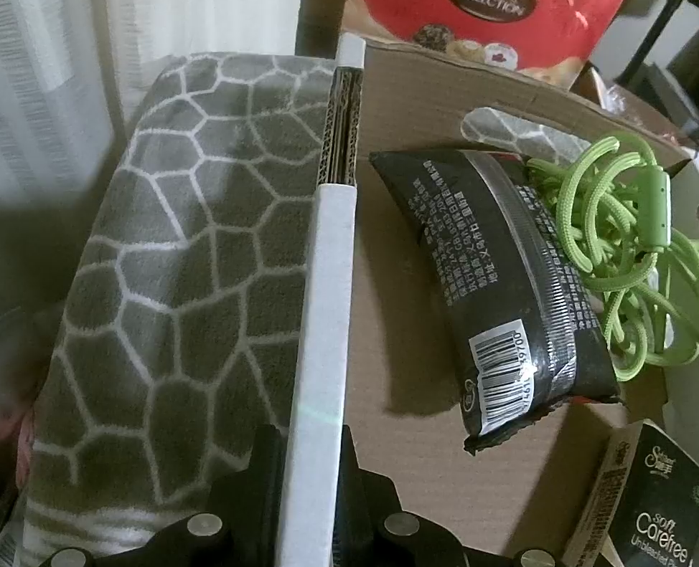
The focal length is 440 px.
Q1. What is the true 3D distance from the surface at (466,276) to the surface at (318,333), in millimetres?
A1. Approx. 89 millimetres

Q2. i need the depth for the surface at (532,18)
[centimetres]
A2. Approx. 44.3 centimetres

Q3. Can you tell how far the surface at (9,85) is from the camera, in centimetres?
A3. Approx. 17.8 centimetres

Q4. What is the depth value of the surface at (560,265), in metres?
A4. Approx. 0.159 metres

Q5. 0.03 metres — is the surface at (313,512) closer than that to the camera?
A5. No

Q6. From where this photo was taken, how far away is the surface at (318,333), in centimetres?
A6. Approx. 8.7 centimetres

